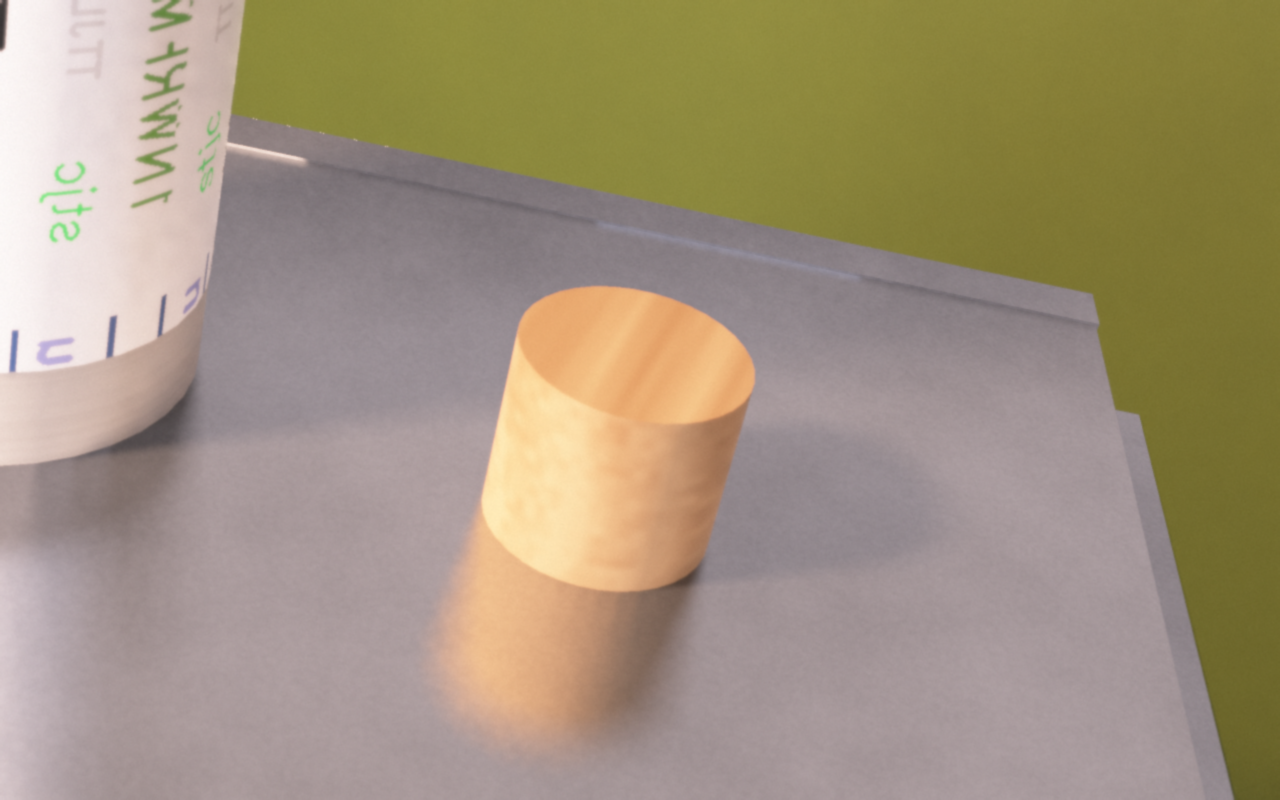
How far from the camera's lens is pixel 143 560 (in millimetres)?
295

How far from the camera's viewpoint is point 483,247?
37.7 cm

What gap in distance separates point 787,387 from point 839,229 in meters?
0.568

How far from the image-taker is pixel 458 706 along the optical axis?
0.933 ft

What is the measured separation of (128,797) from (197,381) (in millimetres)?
84

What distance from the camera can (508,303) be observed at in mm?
364

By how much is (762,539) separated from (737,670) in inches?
1.17

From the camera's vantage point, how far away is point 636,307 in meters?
0.317

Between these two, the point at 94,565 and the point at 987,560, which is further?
the point at 987,560

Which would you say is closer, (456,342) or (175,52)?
(175,52)

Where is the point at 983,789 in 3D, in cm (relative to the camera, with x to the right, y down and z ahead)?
(4.3, 4.9, 29.2)

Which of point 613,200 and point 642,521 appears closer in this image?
point 642,521

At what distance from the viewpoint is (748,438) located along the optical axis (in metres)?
0.347

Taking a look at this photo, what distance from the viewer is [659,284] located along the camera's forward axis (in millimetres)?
379

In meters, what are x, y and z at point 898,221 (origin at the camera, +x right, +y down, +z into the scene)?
(0.102, -0.070, 0.909)

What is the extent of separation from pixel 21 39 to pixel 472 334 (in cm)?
10.2

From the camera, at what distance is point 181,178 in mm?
297
